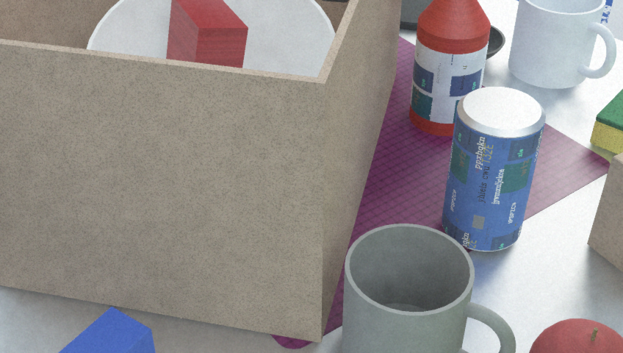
**Question:** Need the closer of the spot at pixel (54, 217) and the mug @ (559, 43) to the camera. Answer in JSON.
**Answer:** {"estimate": "spot at pixel (54, 217)"}

**Question:** Is the spot at pixel (391, 211) located more distant from the camera compared to the spot at pixel (241, 315)? Answer in JSON.
**Answer:** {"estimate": true}

**Question:** Determine whether the can @ (491, 167) is located at a distance greater than 0.3 m from the camera. Answer in JSON.
**Answer:** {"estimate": true}

**Question:** What distance is the spot at pixel (220, 129) from the camera at (m)? Answer in JSON.
**Answer:** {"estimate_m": 0.48}

**Question:** Range to the spot at pixel (217, 342) (m)? Answer in JSON.
**Answer:** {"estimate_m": 0.59}

**Question:** closer one? the spot at pixel (274, 198) / the spot at pixel (100, 48)
Answer in JSON.
**Answer:** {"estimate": "spot at pixel (274, 198)"}

